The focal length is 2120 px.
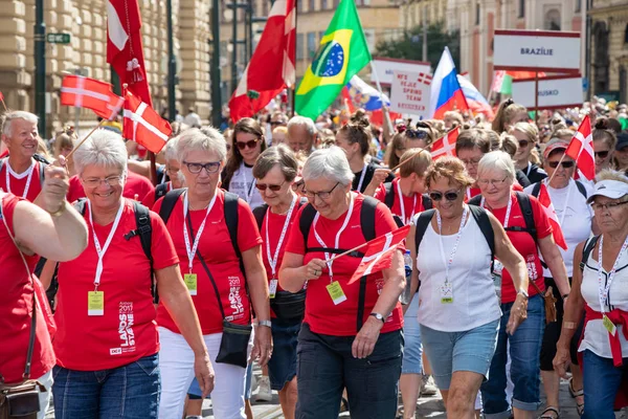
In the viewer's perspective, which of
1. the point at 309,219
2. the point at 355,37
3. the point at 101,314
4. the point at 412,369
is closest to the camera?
the point at 101,314

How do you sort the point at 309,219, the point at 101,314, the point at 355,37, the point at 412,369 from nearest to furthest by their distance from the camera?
the point at 101,314 < the point at 309,219 < the point at 412,369 < the point at 355,37

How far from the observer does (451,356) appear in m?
11.6

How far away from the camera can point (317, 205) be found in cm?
1020

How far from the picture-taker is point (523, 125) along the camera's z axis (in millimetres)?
17737

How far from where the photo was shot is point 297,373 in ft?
34.2

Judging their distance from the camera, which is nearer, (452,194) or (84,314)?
(84,314)

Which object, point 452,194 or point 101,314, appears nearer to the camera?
point 101,314

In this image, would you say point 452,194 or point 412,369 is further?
point 412,369

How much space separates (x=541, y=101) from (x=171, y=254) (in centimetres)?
2359

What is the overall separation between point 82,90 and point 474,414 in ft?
20.6

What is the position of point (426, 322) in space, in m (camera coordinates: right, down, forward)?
(0.62, 0.62, 11.66)

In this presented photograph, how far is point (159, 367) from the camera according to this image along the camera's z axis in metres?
9.98

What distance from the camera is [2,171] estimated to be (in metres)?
13.9

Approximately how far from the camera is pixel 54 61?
5190 cm

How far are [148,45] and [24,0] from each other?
24463 mm

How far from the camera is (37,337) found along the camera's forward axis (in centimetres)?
776

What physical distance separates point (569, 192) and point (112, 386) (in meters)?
7.04

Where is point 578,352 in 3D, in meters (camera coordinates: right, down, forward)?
(1.45, 0.78, 11.65)

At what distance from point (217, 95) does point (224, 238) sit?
39980 mm

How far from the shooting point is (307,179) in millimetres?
10181

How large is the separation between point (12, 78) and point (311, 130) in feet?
98.5

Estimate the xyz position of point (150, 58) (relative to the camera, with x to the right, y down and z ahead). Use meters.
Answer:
(-5.71, -5.27, 74.05)
